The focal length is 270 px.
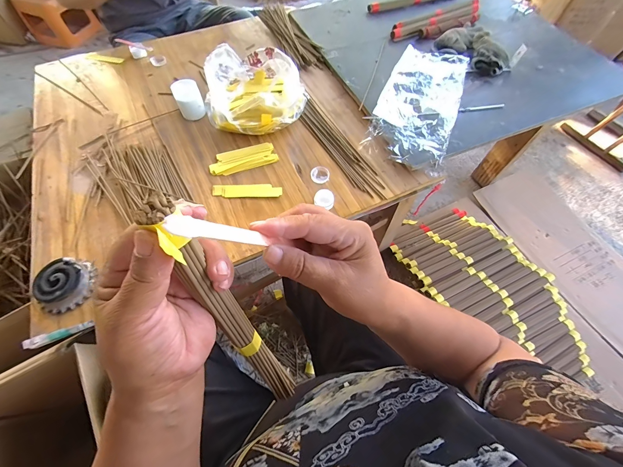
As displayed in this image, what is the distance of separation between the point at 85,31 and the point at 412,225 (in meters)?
1.996

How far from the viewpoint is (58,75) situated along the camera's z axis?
2.277 ft

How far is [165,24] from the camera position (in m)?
0.979

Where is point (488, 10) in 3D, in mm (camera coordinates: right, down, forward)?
(590, -744, 912)

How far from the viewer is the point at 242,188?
543mm

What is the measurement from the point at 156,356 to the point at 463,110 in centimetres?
73.0

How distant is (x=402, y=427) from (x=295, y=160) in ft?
1.620

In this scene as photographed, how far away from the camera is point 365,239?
19.4 cm

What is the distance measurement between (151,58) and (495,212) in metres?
1.185

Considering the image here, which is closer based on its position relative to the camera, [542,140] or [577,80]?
[577,80]

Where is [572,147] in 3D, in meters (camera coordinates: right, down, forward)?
(1.106, -0.364, 1.160)

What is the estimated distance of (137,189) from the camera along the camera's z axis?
52.5 centimetres

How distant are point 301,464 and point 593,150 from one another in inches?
62.71

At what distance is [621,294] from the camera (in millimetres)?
861

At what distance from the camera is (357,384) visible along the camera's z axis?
0.905ft

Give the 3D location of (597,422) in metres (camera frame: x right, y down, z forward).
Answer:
(0.182, 0.121, 0.174)

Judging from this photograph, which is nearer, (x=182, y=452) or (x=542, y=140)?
(x=182, y=452)

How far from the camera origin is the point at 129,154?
1.872 feet

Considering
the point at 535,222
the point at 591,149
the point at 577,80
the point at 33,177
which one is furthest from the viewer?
the point at 591,149

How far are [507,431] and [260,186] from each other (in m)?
0.487

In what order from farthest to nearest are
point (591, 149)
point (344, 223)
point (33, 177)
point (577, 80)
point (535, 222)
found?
point (591, 149) > point (535, 222) > point (577, 80) > point (33, 177) > point (344, 223)

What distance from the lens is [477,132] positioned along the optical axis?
0.593 m

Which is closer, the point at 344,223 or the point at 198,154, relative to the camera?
the point at 344,223
